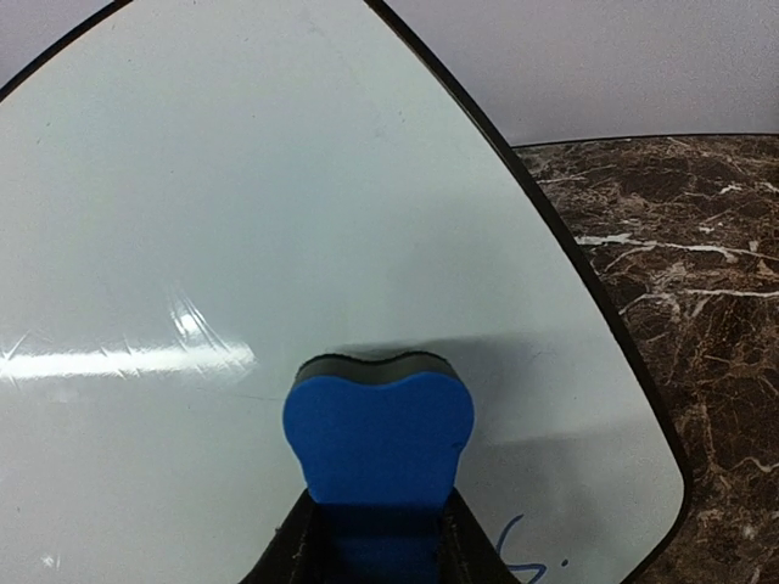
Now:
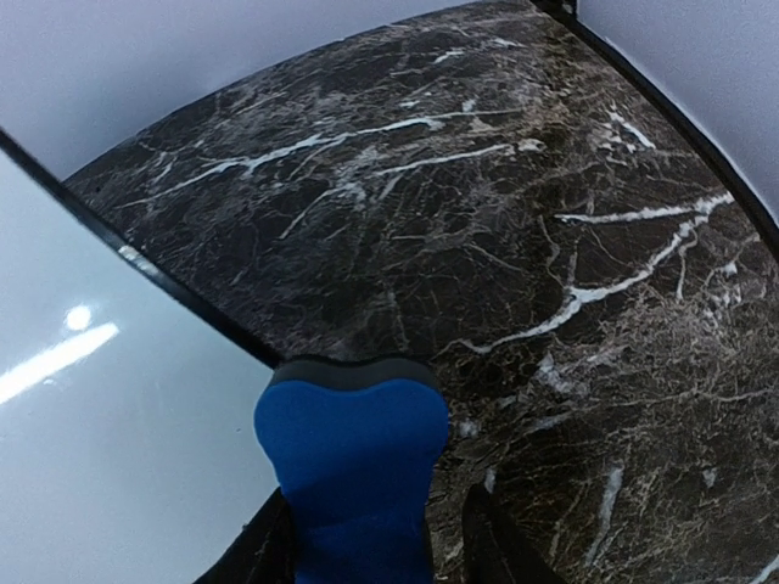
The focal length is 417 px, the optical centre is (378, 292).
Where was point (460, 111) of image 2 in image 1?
[748, 250]
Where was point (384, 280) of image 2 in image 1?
[698, 393]
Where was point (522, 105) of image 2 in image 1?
out of view
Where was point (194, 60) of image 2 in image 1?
hidden
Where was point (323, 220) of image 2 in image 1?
[644, 322]
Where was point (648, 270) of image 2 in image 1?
out of view
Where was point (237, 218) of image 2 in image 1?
hidden
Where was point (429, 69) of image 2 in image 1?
[716, 199]
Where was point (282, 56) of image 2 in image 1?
[563, 136]
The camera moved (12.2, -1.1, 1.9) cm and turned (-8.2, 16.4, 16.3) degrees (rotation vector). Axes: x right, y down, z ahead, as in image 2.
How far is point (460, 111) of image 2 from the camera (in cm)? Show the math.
In image 1: (748, 250)
Lens distortion: too large to triangulate
Depth ≈ 25.6 cm
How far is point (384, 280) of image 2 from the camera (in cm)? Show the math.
In image 1: (698, 393)
Lens distortion: too large to triangulate
Depth ≈ 20.9 cm
